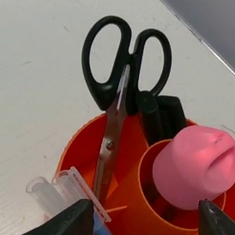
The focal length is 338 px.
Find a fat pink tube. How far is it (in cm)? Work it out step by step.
Position in the image: (195, 165)
Endpoints: (165, 199), (230, 134)
Apparent size = √((230 − 165)² + (199 − 134)²) = 92 px
True size ≈ 5.1 cm
Distance from the camera = focal length × true size ÷ apparent size = 338 × 5.1 ÷ 92 = 18.7 cm
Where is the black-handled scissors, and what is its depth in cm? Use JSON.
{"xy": [124, 54], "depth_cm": 22.9}
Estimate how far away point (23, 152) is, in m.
0.303
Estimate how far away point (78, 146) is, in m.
0.232
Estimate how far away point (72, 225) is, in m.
0.114
